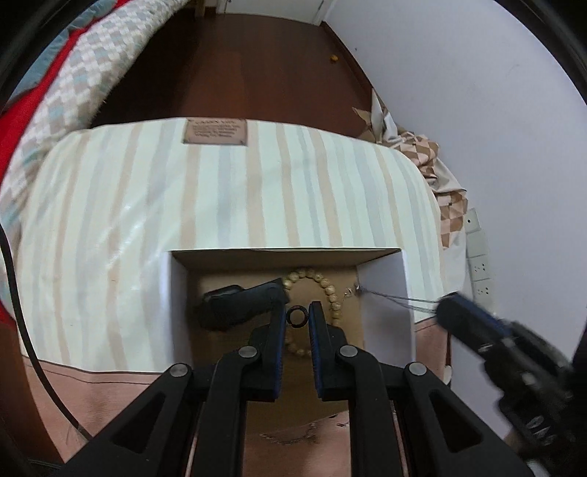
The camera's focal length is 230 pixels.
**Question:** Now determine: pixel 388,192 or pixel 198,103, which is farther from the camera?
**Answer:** pixel 198,103

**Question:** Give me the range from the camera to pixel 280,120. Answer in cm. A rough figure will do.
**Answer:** 82

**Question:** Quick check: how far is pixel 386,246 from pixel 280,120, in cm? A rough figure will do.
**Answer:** 80

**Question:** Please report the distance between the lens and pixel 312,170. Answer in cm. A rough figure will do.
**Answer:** 25

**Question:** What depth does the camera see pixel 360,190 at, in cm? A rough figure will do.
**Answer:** 26

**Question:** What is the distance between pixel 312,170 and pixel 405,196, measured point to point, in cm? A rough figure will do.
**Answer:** 14

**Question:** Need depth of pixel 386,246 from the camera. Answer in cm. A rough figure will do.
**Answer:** 26

